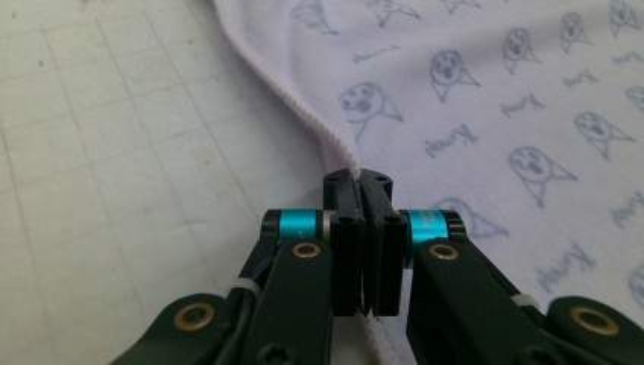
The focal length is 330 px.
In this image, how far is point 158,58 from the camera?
0.444 feet

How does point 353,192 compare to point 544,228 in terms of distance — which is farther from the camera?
point 544,228

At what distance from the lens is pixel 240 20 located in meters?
0.139

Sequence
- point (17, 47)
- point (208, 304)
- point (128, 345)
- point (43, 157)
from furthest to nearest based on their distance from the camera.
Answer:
point (17, 47) > point (43, 157) > point (128, 345) > point (208, 304)

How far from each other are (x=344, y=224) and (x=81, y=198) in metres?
0.082

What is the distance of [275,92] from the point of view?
0.120 meters

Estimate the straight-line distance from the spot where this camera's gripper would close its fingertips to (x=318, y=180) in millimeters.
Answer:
14

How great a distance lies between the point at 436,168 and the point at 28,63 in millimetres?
156

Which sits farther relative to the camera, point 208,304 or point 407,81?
point 407,81

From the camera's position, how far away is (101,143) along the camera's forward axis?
110 millimetres

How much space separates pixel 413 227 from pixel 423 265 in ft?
0.043

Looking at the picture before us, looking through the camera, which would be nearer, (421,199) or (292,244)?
(292,244)

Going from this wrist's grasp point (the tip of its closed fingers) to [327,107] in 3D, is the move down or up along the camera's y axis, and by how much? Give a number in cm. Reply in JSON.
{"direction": "up", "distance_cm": 3.3}

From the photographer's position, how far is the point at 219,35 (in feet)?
0.485

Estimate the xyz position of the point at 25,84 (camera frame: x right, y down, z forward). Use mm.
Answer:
(-105, -34, 116)

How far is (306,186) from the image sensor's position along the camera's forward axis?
0.380 ft

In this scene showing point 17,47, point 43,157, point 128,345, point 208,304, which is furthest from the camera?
point 17,47

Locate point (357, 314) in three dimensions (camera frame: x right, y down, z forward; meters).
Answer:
(0.009, 0.034, 0.083)

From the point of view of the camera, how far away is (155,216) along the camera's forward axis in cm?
10.0

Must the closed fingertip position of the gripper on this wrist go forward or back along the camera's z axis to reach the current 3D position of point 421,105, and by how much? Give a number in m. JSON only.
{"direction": "forward", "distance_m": 0.031}

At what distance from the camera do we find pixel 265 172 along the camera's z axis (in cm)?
11.6

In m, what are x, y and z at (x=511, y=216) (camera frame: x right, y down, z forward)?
(0.067, 0.013, 0.115)

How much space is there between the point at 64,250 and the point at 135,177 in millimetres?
28

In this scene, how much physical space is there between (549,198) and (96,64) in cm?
18.5

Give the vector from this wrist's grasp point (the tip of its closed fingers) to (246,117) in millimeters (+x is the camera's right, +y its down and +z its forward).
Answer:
(-39, -31, 15)

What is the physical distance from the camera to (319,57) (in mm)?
137

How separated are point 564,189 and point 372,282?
10.6cm
